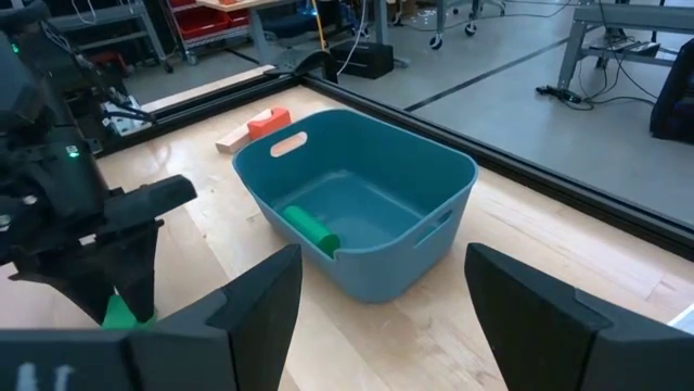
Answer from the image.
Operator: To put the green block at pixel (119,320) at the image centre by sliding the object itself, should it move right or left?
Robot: right
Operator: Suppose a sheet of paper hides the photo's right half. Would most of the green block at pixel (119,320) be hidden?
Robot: no
